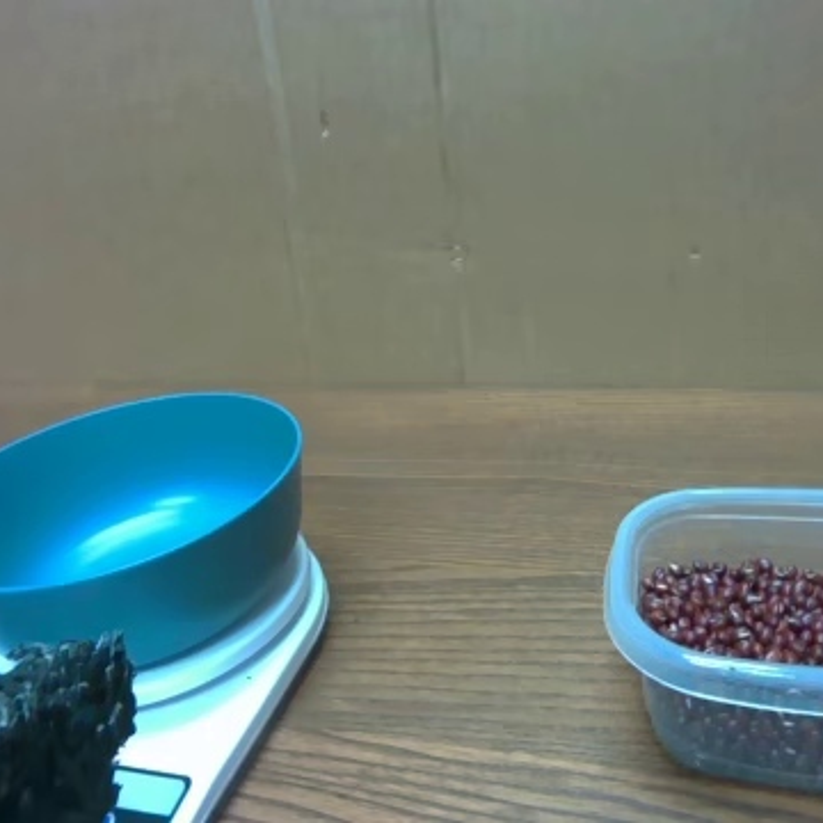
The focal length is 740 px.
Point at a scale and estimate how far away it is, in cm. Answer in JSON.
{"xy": [211, 696], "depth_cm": 31.3}
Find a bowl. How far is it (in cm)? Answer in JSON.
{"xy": [120, 526], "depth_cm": 39.7}
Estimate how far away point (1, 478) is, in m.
0.362
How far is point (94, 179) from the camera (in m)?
0.648
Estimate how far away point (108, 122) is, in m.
0.624
